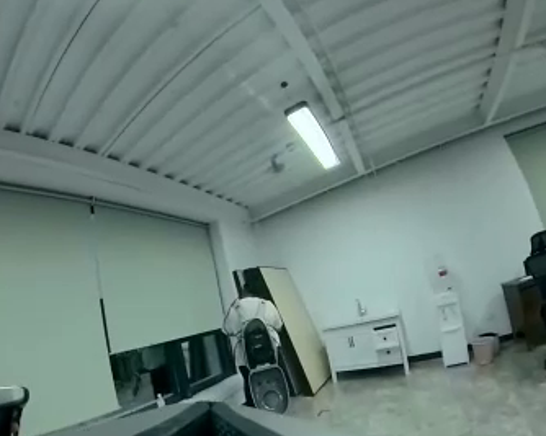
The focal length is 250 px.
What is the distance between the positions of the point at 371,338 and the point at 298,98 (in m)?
2.88

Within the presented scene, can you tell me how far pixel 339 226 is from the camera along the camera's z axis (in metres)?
3.95

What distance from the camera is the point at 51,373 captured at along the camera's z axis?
1118mm

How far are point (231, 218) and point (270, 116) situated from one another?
6.120 feet

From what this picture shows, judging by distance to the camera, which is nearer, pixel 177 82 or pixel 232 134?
pixel 177 82

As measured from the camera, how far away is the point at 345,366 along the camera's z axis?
2945mm

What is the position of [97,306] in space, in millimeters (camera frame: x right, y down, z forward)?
(-1544, 723, 1724)

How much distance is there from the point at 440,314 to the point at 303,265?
6.914 feet

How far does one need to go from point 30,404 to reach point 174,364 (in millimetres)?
1549

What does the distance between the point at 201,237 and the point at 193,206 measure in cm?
54.0

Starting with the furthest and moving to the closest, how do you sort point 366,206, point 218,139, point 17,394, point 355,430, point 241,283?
point 366,206 > point 241,283 > point 218,139 > point 355,430 > point 17,394

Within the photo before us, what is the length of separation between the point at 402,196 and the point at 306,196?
4.711 feet

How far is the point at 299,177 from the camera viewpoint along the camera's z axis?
3901 millimetres

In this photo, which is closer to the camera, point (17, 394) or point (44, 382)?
point (17, 394)

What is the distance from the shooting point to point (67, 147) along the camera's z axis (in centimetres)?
181.2

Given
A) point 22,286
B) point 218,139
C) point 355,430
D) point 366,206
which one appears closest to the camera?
point 22,286

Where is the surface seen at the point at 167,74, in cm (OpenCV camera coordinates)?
(-71.5, -110.3, 168.4)

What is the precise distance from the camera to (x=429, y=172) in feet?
11.62

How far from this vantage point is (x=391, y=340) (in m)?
2.64

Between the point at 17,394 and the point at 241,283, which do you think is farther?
the point at 241,283

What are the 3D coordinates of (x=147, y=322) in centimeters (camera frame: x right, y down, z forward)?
(-124.1, 101.8, 209.4)

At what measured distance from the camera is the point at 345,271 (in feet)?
12.27

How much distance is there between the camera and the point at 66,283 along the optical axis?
5.135ft
